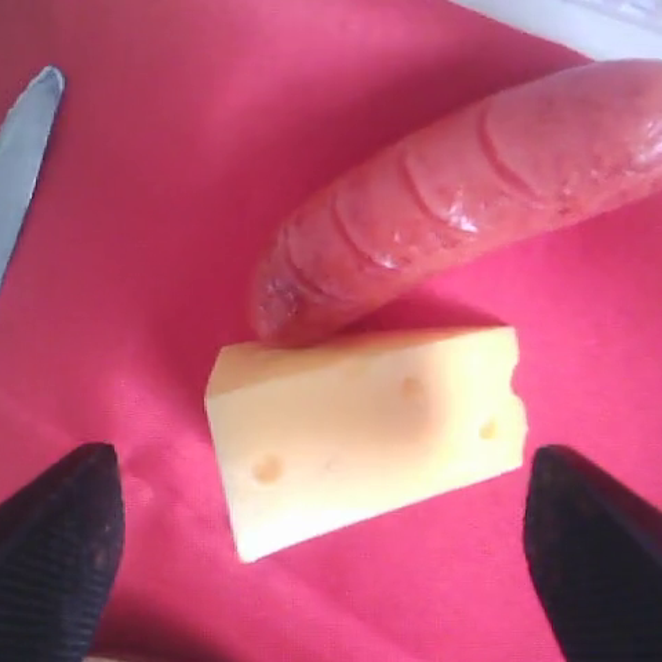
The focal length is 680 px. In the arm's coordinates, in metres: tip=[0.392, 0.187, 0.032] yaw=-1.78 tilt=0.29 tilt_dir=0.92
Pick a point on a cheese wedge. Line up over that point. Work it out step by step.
Cheese wedge: pixel (367, 435)
Where the gripper would land: (345, 463)
Gap right in the picture ≈ 0.003 m
Gap up in the picture ≈ 0.004 m
Picture right, in the arm's axes = (cos(yaw), sin(yaw)) = (cos(-1.78), sin(-1.78)) = (-0.208, -0.978)
Picture up, in the arm's axes = (-sin(yaw), cos(yaw)) = (0.978, -0.208)
Move = gap right × picture right + gap up × picture up = 0.003 × (-0.208, -0.978) + 0.004 × (0.978, -0.208) = (0.003, -0.004) m
Target = tip + move = (0.392, 0.187) + (0.003, -0.004) = (0.395, 0.183) m
Distance to move = √(0.003² + (-0.004)²) = 0.005 m
Lined up already (within 0.02 m)? 0.005 < 0.02, so yes
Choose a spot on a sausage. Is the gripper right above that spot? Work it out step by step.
Sausage: pixel (488, 186)
Where the gripper would land: (345, 463)
Gap right in the picture ≈ 0.023 m
Gap up in the picture ≈ 0.053 m
Picture right, in the arm's axes = (cos(yaw), sin(yaw)) = (cos(-1.78), sin(-1.78)) = (-0.208, -0.978)
Picture up, in the arm's axes = (-sin(yaw), cos(yaw)) = (0.978, -0.208)
Move = gap right × picture right + gap up × picture up = 0.023 × (-0.208, -0.978) + 0.053 × (0.978, -0.208) = (0.047, -0.034) m
Target = tip + move = (0.392, 0.187) + (0.047, -0.034) = (0.439, 0.153) m
Distance to move = √(0.047² + (-0.034)²) = 0.058 m
Lined up (within 0.02 m)? 0.058 ≥ 0.02, so no
